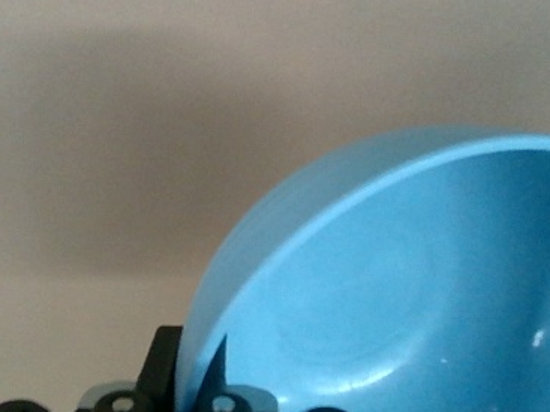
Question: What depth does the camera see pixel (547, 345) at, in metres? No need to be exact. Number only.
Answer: 0.19

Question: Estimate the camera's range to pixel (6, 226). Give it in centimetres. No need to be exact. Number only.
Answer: 31

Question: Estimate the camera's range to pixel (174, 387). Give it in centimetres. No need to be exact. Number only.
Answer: 14

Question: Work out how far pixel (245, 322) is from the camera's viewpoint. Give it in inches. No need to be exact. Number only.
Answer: 7

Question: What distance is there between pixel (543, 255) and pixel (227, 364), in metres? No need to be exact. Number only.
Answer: 0.10

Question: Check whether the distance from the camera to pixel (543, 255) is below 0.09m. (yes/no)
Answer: No

